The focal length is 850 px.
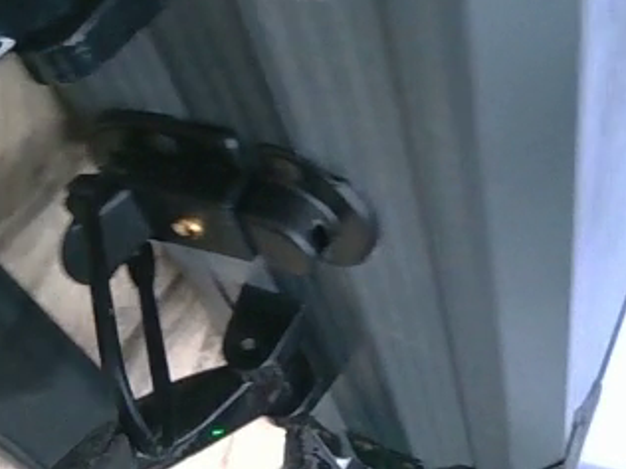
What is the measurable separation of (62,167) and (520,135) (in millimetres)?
96

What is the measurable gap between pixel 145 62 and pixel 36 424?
0.232 feet

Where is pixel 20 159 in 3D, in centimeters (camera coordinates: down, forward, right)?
(-1.4, 16.1, -5.6)

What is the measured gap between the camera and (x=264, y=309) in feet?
0.620

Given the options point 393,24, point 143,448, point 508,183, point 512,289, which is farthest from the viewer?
point 143,448

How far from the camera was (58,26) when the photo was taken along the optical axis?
0.111 m

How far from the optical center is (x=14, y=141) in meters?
0.159

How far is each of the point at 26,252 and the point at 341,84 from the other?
82mm

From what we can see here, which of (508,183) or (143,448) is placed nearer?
(508,183)

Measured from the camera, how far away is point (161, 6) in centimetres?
12.1

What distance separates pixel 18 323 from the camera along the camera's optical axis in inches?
5.60

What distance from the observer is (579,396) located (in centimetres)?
21.2

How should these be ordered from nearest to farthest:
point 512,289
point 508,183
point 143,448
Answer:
point 508,183 < point 512,289 < point 143,448

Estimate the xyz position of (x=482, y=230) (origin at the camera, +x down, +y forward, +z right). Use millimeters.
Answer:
(0, 134, 26)

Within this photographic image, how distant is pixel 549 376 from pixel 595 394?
0.068 meters

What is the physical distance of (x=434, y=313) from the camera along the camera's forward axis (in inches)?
6.50

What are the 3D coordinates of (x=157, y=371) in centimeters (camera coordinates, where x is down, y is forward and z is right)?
(3.1, 19.1, -3.6)

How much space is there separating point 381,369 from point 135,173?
83 millimetres

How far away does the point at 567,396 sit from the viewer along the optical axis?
0.644 feet

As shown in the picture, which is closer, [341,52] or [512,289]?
[341,52]

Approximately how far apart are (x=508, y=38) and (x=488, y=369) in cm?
8.8

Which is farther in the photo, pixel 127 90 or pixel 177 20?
pixel 127 90

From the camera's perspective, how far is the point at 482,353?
171mm
